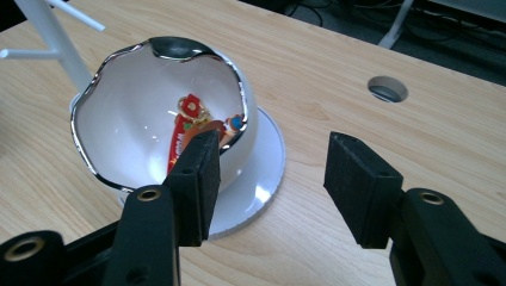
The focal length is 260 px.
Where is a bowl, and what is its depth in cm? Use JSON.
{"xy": [167, 86], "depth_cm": 24.5}
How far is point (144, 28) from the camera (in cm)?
41.1
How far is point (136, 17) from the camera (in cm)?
42.9
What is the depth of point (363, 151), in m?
0.087
